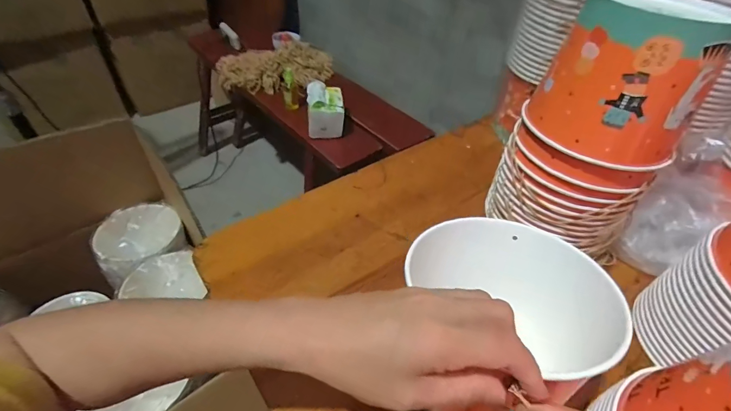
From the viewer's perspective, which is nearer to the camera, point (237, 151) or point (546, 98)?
point (546, 98)

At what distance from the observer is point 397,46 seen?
127.8 centimetres

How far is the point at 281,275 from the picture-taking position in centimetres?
44.2

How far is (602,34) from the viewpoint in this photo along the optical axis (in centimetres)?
33.3

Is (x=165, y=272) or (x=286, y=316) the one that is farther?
(x=165, y=272)

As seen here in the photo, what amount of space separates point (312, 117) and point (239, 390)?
2.130ft

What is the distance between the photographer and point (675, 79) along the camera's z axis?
12.40 inches

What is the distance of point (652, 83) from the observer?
1.050 ft

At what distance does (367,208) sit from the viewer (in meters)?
0.543

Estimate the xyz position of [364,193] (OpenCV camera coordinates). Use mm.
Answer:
(-1, -18, 559)

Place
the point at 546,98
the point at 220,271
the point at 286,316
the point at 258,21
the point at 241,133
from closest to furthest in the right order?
the point at 286,316 → the point at 546,98 → the point at 220,271 → the point at 258,21 → the point at 241,133

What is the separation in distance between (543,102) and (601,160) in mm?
86

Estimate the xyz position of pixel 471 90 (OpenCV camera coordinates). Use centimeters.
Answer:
(32.3, -35.0, 109.6)

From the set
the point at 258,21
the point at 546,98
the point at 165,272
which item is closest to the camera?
the point at 546,98

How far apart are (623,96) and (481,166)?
306mm

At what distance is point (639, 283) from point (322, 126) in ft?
2.465

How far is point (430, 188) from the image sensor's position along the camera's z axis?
0.586 metres

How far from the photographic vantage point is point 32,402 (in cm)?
20.8

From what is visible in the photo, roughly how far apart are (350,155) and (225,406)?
662mm

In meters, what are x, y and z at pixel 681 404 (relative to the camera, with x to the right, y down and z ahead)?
(0.214, 0.135, 0.243)

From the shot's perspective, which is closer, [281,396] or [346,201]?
[281,396]

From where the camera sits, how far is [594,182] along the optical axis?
1.308 feet

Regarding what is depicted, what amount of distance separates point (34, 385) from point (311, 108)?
815 mm
